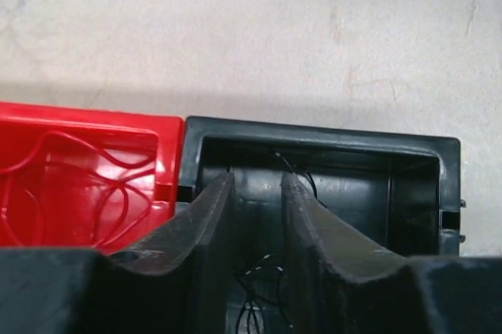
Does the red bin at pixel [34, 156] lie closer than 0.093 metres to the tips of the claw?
No.
